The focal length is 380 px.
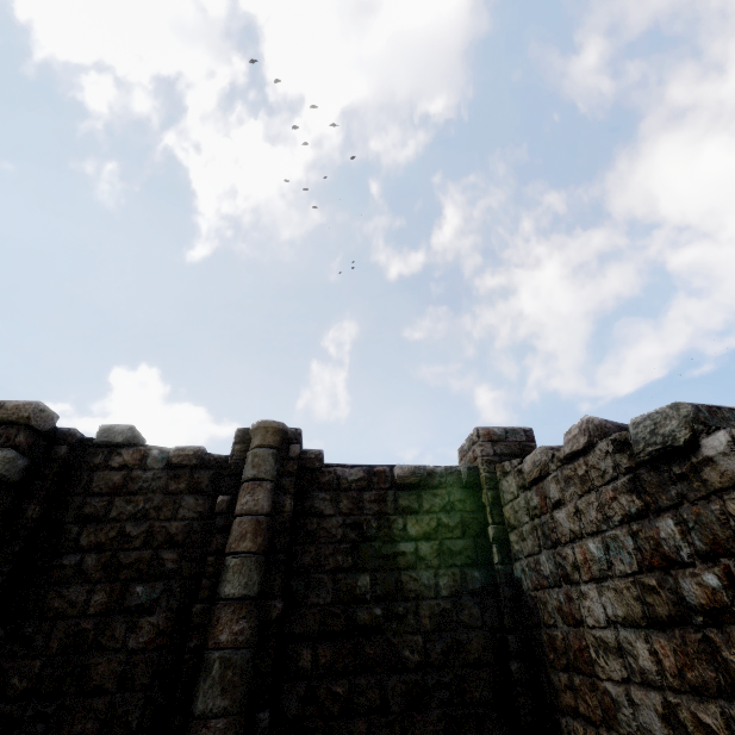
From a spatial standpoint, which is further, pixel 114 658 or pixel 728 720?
pixel 114 658

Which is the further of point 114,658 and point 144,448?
point 144,448

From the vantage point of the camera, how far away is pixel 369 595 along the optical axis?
21.2ft

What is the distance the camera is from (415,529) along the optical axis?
713 centimetres

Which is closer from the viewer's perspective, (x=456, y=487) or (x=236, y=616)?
(x=236, y=616)

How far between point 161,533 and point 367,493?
3.73 m

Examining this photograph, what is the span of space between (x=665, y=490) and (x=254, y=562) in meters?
5.64

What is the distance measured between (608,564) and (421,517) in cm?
344

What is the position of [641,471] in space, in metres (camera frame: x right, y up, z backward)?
(2.90, -1.10, -3.99)

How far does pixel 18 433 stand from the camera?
6.41 m

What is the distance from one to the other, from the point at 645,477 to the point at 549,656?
3328 millimetres

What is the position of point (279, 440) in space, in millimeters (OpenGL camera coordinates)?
(-1712, -1431, -7452)

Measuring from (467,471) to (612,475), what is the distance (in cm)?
356

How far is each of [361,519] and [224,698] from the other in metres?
3.17

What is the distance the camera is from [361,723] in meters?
5.53

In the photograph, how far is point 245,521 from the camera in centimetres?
641

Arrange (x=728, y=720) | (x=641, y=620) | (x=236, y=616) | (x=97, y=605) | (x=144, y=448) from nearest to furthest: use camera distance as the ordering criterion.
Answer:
(x=728, y=720) < (x=641, y=620) < (x=236, y=616) < (x=97, y=605) < (x=144, y=448)

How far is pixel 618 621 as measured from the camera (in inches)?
163

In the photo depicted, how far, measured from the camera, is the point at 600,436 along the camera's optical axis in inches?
189

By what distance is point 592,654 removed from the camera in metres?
4.51

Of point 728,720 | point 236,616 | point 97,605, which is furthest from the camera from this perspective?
point 97,605

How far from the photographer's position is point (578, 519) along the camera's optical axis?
495cm

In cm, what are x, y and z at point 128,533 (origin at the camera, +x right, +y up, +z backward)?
(-417, -290, -666)
